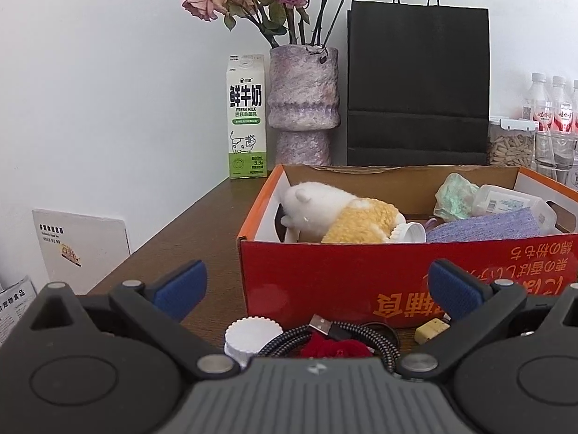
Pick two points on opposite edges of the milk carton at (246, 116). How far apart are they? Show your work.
Physical size: about 7.1 cm
Opposite edges: (227, 116), (265, 116)
Apparent size = 265 - 227 = 38 px
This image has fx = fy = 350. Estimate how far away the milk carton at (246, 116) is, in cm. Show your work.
Depth = focal length * physical size / apparent size = 350 * 7.1 / 38 = 65.4 cm
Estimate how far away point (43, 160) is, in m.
0.819
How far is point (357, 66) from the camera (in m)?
0.582
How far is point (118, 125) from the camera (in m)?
0.768
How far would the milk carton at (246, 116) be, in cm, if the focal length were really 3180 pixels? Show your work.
Depth = focal length * physical size / apparent size = 3180 * 7.1 / 38 = 594.2 cm
